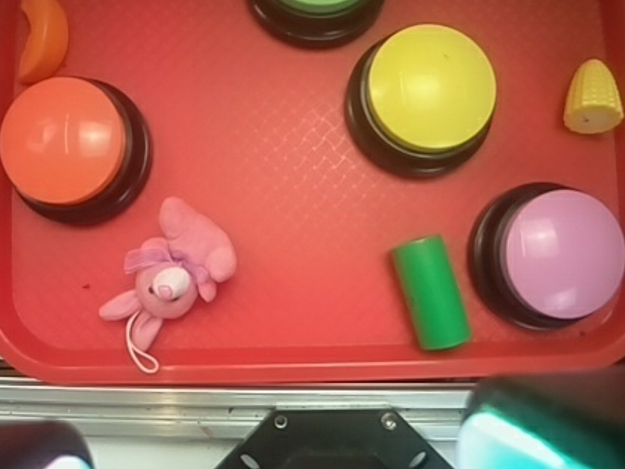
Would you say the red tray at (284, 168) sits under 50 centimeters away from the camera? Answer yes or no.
yes
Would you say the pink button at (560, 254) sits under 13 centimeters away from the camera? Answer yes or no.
no
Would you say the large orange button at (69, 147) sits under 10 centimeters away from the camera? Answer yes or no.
no
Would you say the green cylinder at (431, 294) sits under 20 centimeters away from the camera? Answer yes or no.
no
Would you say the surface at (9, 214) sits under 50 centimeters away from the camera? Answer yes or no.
yes
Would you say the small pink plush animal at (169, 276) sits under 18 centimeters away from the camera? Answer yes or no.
no
